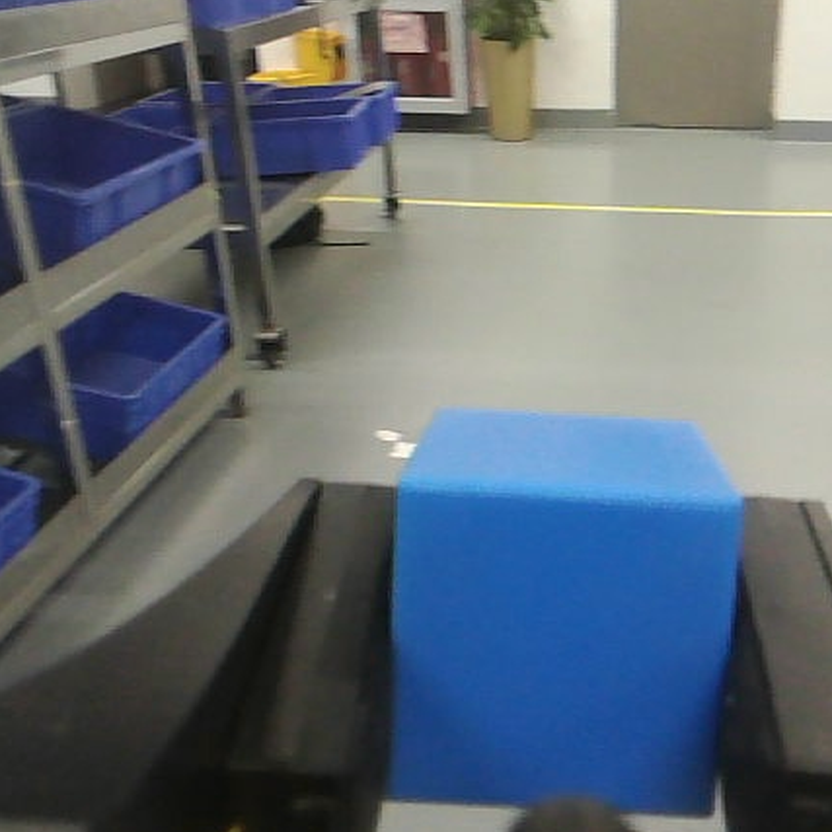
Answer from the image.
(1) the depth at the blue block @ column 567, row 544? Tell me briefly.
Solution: The blue block @ column 567, row 544 appears at a camera distance of 0.091 m.
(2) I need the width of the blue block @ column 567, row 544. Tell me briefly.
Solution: The blue block @ column 567, row 544 is approximately 0.032 m in width.
